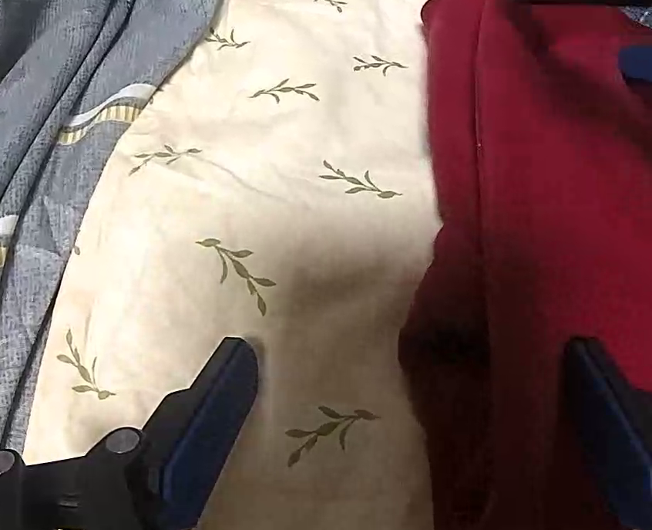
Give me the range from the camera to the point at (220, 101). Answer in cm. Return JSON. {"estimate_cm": 17.1}
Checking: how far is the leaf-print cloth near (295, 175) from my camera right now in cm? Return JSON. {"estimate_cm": 14.7}
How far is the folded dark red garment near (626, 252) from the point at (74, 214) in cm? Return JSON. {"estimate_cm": 17.9}
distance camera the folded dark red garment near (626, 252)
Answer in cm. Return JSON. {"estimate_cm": 12.2}
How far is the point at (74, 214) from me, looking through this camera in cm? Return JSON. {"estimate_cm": 14.6}
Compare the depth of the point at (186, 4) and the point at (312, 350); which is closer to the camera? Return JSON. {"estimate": "point at (312, 350)"}
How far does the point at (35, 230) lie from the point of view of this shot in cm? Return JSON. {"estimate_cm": 14.2}
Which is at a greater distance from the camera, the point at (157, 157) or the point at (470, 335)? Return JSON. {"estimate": "point at (157, 157)"}
